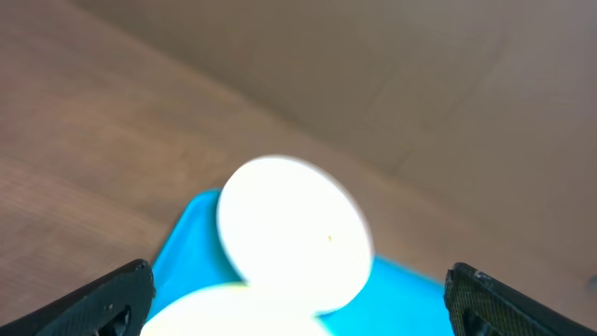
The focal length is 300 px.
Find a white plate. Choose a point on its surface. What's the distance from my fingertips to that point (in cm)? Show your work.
Where the fingertips would meet: pixel (296, 276), depth ≈ 9.5 cm
White plate: pixel (295, 237), depth ≈ 34.5 cm
Forward = object depth − fingertip depth = 34.5 − 9.5 = 25.0 cm
Right of the fingertips ≈ -0.4 cm
Down from the fingertips ≈ 4.4 cm
Straight-line distance = √(forward² + right² + down²) = √(25.0² + (-0.4)² + 4.4²) = 25.4 cm
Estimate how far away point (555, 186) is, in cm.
67.3
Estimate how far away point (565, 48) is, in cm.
51.2
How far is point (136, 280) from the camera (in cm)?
8.6
